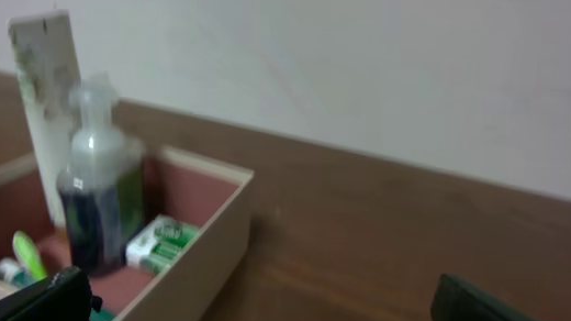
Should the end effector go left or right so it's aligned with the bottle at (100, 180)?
Hmm, left.

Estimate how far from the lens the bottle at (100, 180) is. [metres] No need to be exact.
The depth is 0.28m.

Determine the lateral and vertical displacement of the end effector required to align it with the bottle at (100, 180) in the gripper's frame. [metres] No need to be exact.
Move 0.12m left and 0.05m down.

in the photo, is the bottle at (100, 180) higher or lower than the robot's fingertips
In the photo, the bottle at (100, 180) appears higher than the robot's fingertips.

